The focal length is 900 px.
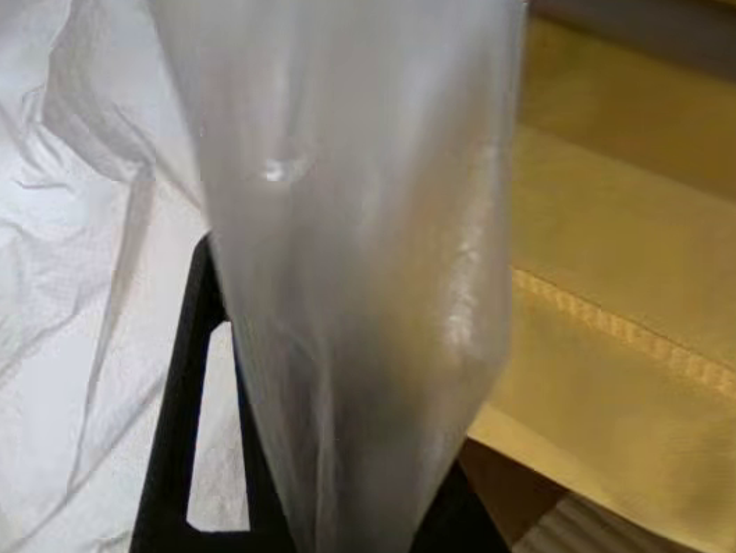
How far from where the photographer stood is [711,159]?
9.70 inches

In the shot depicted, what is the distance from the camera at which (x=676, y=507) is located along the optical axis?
0.287 metres

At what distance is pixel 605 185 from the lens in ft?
0.834

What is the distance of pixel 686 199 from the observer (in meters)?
0.243

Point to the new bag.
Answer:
[338,128]

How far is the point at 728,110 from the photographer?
0.254 metres

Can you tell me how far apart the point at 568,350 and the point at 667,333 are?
0.033 metres

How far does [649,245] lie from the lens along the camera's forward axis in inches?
9.76

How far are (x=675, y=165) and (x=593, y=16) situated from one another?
6.1 cm

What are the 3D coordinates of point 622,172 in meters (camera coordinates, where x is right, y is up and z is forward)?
(0.065, 0.027, 0.252)

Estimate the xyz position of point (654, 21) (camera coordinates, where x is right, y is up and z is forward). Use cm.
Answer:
(8.0, 7.3, 27.6)

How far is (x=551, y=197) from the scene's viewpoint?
0.263m

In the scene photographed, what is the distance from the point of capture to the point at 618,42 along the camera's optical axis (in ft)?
0.914
